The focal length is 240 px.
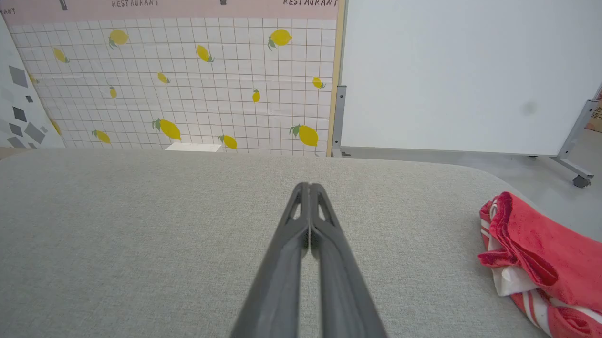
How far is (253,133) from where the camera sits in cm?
97.0

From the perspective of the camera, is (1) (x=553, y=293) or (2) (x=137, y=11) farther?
(2) (x=137, y=11)

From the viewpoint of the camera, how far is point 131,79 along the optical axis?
884 millimetres

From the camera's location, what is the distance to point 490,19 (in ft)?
2.820

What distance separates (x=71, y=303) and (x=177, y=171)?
0.228 m

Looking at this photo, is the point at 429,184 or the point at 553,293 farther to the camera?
the point at 429,184

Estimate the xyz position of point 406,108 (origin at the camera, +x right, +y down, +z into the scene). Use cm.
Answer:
(47.3, -27.0, 104.5)

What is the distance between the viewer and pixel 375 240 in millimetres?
275

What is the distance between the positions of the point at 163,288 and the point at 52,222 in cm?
20.5

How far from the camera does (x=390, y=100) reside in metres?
1.031

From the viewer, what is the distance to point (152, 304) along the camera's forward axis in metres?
0.208

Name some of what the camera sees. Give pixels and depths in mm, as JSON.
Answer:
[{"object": "lemon panel", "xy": [186, 82], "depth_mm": 880}]

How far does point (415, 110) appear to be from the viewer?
3.435 ft

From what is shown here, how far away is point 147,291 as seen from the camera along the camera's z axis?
0.217 meters

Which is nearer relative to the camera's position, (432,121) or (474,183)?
(474,183)

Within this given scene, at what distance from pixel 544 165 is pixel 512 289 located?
1.404m

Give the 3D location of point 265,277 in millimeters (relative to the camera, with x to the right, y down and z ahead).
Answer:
(-9, 29, 63)

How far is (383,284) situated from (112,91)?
1.149m
